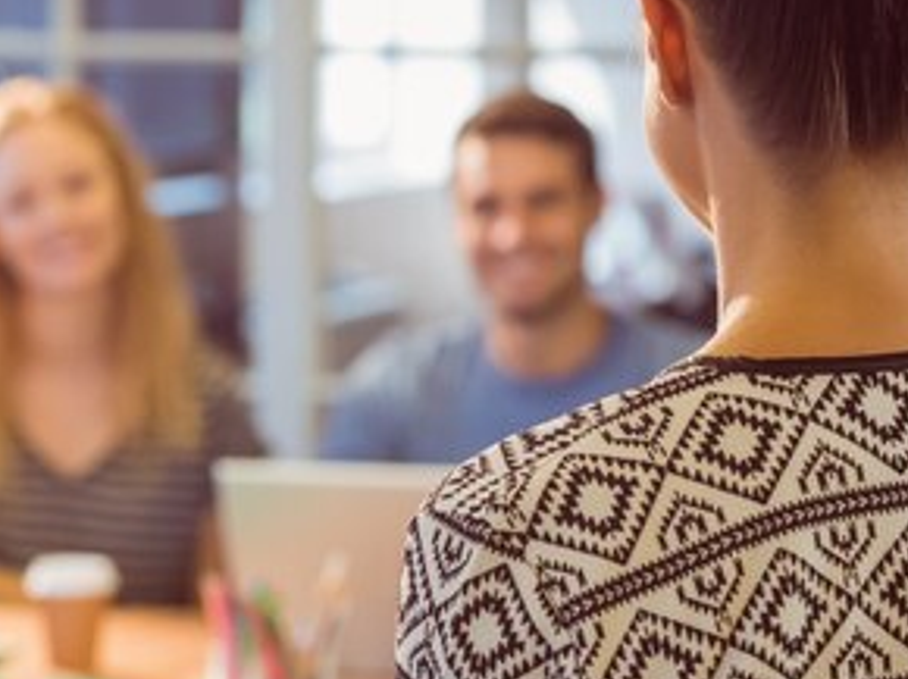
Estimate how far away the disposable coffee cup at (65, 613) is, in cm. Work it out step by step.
Edge pixels: (72, 552), (72, 674)
Real size ≈ 13.1 cm
Apparent size = 674 - 552 = 122 px
Focal length ≈ 3060 px
Distance = focal length × real size / apparent size = 3060 × 13.1 / 122 = 328.6 cm
